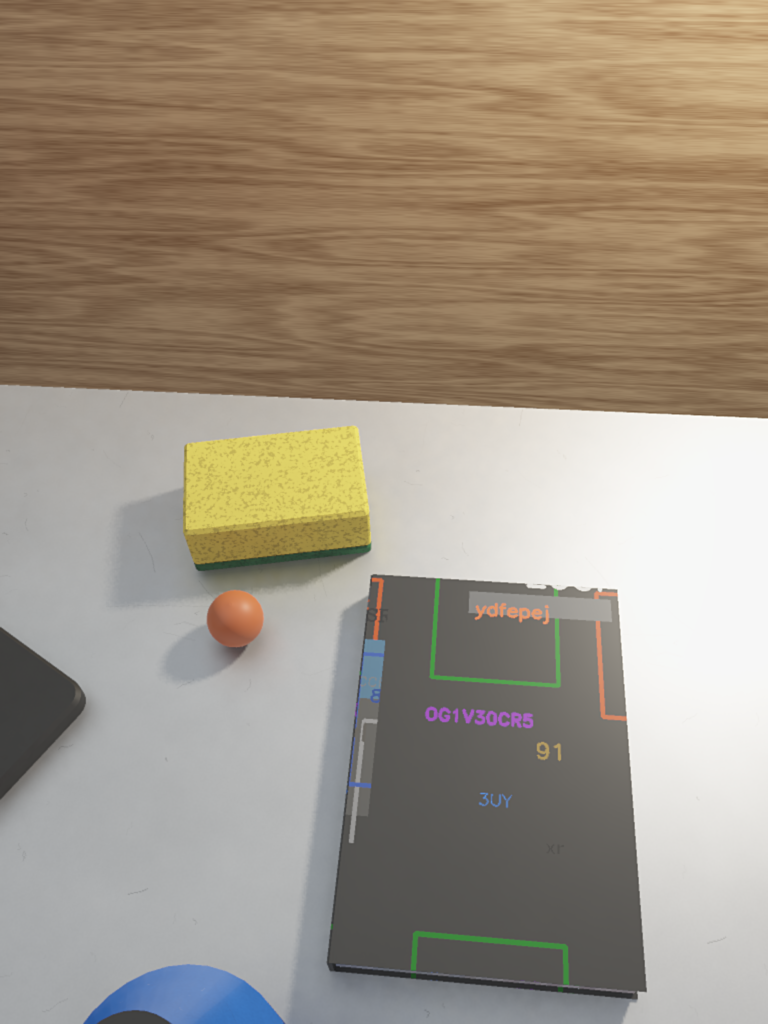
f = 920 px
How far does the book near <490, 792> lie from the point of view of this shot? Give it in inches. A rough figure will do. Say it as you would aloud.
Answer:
Fifteen inches
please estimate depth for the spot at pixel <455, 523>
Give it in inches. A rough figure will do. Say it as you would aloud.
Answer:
Twenty inches
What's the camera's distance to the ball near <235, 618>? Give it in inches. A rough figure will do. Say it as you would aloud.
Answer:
Seventeen inches
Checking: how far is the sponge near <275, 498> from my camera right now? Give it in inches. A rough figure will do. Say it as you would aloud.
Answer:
Eighteen inches
